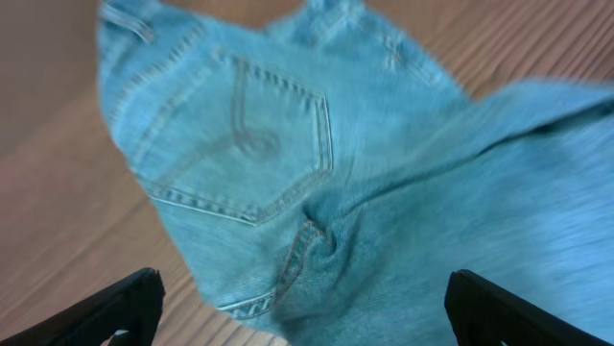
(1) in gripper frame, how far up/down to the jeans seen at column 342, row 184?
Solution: down by 3.3 centimeters
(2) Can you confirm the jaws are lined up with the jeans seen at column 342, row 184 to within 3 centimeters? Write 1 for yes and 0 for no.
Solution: 0
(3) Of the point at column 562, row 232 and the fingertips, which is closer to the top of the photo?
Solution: the point at column 562, row 232
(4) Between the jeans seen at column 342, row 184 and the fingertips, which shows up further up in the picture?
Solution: the jeans seen at column 342, row 184
